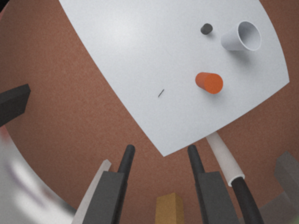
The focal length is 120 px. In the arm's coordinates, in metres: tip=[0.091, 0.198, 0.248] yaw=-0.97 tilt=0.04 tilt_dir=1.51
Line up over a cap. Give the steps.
Cap: at (206, 29)
Where the gripper would land: (164, 103)
Error right in the picture ≈ 0.102 m
Error up in the picture ≈ 0.200 m
Picture right, in the arm's axes = (cos(yaw), sin(yaw)) = (cos(-0.97), sin(-0.97)) = (0.565, -0.825)
Picture up, in the arm's axes = (-sin(yaw), cos(yaw)) = (0.825, 0.565)
Move = error right × picture right + error up × picture up = 0.102 × (0.565, -0.825) + 0.200 × (0.825, 0.565) = (0.223, 0.029) m
Target = tip + move = (0.091, 0.198) + (0.223, 0.029) = (0.314, 0.227) m
Length of the move = √(0.223² + 0.029²) = 0.225 m
Lined up before moving (within 0.02 m)? 0.225 ≥ 0.02, so no
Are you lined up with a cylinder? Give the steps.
Cylinder: at (209, 82)
Where the gripper would land: (164, 103)
Error right in the picture ≈ 0.094 m
Error up in the picture ≈ 0.069 m
Picture right, in the arm's axes = (cos(yaw), sin(yaw)) = (cos(-0.97), sin(-0.97)) = (0.565, -0.825)
Picture up, in the arm's axes = (-sin(yaw), cos(yaw)) = (0.825, 0.565)
Move = error right × picture right + error up × picture up = 0.094 × (0.565, -0.825) + 0.069 × (0.825, 0.565) = (0.110, -0.039) m
Target = tip + move = (0.091, 0.198) + (0.110, -0.039) = (0.201, 0.159) m
Length of the move = √(0.110² + (-0.039)²) = 0.117 m
Lined up (within 0.02 m)? 0.117 ≥ 0.02, so no
